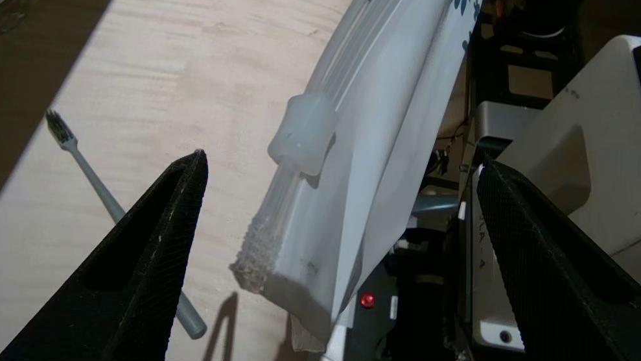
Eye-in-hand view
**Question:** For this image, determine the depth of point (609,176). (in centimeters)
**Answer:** 26 cm

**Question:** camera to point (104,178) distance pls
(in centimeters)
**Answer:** 27 cm

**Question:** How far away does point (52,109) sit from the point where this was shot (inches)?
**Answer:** 11 in

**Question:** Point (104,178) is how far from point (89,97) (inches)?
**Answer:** 3 in

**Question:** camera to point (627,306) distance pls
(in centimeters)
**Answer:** 8 cm

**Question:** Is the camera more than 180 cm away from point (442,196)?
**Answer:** no

